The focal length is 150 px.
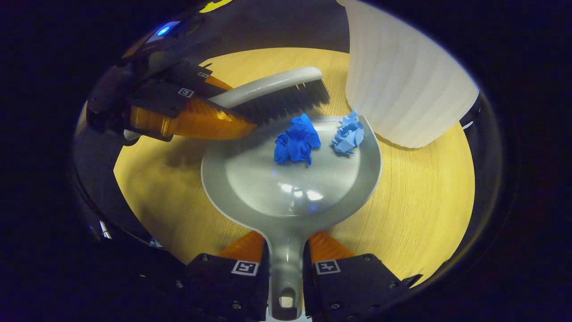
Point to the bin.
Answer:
[402,85]

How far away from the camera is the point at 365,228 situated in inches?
5.93

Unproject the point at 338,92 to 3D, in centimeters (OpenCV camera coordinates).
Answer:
(10.7, -17.1, 25.0)

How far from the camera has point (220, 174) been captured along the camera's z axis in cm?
16.3

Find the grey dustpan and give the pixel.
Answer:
[291,188]

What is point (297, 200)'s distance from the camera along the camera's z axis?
16.0 cm

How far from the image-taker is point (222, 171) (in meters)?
0.168

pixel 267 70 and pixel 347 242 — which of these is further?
pixel 267 70

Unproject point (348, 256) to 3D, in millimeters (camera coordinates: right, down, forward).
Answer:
(44, 75, 75)

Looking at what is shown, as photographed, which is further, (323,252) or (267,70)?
(267,70)

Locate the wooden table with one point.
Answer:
(424, 188)

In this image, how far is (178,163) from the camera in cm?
21.9

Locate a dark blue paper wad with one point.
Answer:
(296, 141)

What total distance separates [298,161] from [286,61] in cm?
37.4

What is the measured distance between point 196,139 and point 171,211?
0.165m

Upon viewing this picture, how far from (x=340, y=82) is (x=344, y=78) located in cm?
3.1

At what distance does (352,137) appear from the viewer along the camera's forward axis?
15.9 cm

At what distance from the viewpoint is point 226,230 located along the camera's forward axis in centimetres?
16.8

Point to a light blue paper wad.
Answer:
(348,134)

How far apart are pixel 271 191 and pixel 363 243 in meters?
0.147

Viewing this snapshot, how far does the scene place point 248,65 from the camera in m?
0.339

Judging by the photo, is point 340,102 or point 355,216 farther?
point 340,102
